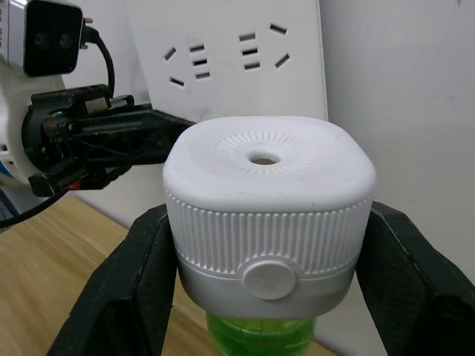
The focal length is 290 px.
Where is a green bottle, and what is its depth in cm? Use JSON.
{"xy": [260, 336], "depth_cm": 8.7}
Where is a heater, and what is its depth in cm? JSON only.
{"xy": [269, 215], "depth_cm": 6.3}
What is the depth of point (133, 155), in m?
0.148
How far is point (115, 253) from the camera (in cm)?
6.9
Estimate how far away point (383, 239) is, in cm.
7.5
